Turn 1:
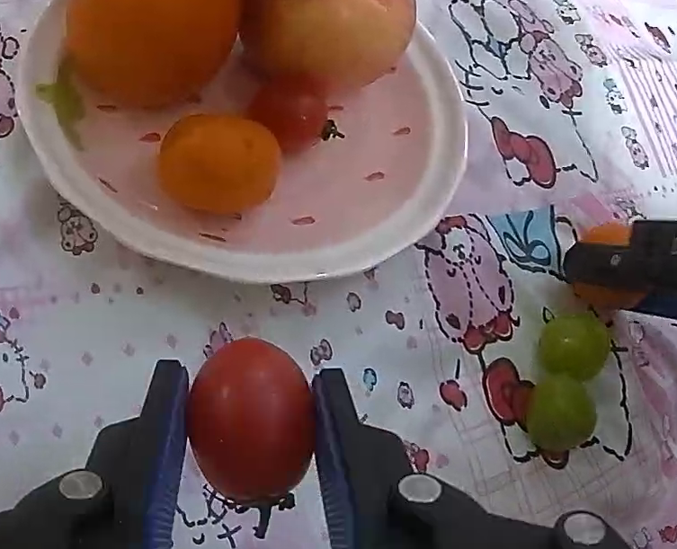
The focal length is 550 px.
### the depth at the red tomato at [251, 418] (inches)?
4 in or so.

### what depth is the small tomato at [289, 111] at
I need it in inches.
Roughly 9 in from the viewpoint.

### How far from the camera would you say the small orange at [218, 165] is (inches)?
I'd say 7 in.

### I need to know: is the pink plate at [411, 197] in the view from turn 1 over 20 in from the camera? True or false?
False

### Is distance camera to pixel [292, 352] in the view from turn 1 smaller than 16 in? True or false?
True

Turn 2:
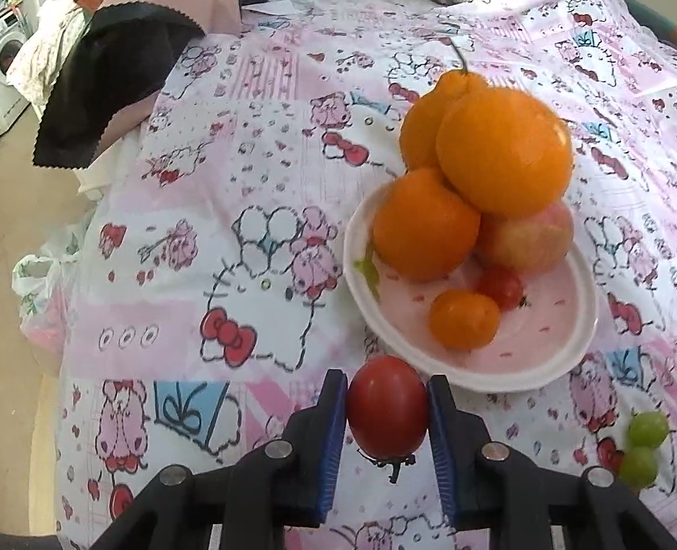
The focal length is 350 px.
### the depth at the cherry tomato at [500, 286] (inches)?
I'd say 9 in.

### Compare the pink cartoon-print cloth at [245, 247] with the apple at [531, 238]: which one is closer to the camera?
The apple is nearer the lens.

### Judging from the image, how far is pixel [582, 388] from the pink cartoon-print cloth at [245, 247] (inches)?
I'd say 11 in.

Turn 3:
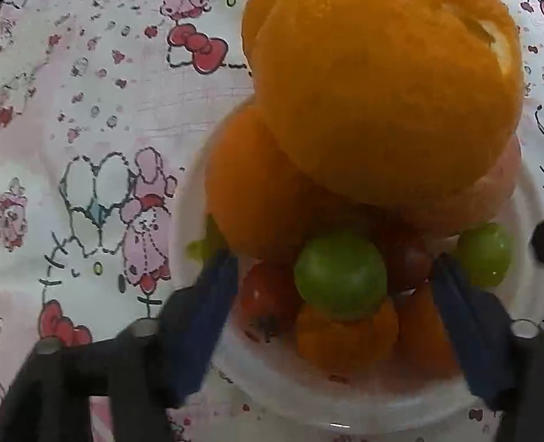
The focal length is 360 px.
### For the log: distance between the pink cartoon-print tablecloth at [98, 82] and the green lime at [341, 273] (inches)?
Roughly 8 in.

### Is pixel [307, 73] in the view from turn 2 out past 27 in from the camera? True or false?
False

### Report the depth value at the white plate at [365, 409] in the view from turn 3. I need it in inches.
5 in or so.

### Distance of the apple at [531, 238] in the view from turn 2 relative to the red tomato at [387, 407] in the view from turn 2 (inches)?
It comes to 7 in.

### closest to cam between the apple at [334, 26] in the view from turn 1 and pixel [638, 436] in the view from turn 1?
The apple at [334, 26] in the view from turn 1.

